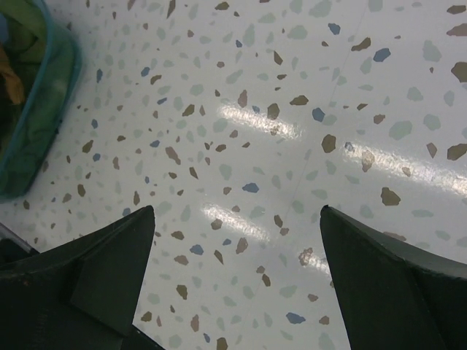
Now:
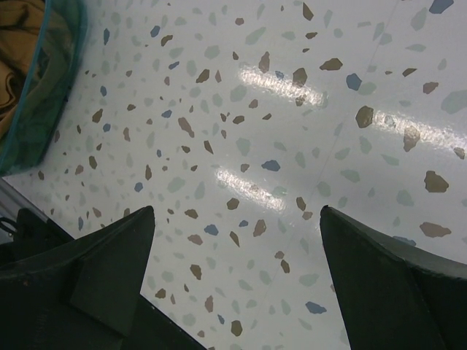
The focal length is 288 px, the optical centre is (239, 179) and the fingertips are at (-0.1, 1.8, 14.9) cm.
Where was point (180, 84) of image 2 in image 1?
[168, 118]
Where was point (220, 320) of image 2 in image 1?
[205, 339]
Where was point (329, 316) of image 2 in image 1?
[308, 325]
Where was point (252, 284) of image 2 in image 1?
[236, 299]
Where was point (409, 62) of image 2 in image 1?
[361, 98]
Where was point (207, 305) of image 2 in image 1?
[193, 324]
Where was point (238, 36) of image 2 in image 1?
[219, 76]
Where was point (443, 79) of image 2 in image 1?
[388, 112]
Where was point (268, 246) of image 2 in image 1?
[250, 262]
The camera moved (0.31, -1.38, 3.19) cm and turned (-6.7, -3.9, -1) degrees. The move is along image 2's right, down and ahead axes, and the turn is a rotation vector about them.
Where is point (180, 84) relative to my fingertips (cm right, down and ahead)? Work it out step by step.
Match in image 1: (168, 118)
Lens distortion: small
With the camera's turn undone = (168, 118) rotated by (6.7, 3.9, 1) degrees = (188, 82)
Shift in x = 188 - 180 = 8 px, too small to triangulate
Depth ≈ 33.6 cm
Right of the camera = (x - centre x) · depth / focal length = (180 - 239) · 33.6 / 288 = -6.9 cm
Down from the camera = (y - centre y) · depth / focal length = (84 - 179) · 33.6 / 288 = -11.1 cm
Offset = (right, down, depth) - fingertips = (-6.9, -11.1, 33.6) - (-0.1, 1.8, 14.9) = (-6.8, -12.9, 18.7) cm
Between the fingers? no
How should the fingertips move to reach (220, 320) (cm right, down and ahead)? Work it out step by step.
Match in image 1: (205, 339)
Lens distortion: small
With the camera's turn undone = (205, 339) rotated by (6.7, 3.9, 1) degrees = (224, 296)
Shift in y = 296 - 320 = -24 px
Pixels from centre = 296 - 179 = 117 px
Depth = (focal length · move down - pixels from centre · move ahead) / shift = (288 · (-1.38) - 117 · 3.19) / (-24) = (-397.44 - 373.23) / (-24) = -770.67 / (-24) = 32.1 cm
Right of the camera ≈ -2.2 cm
Down from the camera ≈ 15.9 cm
Offset = (right, down, depth) - fingertips = (-2.2, 15.9, 32.1) - (-0.1, 1.8, 14.9) = (-2.1, 14.1, 17.2) cm
Between the fingers? no
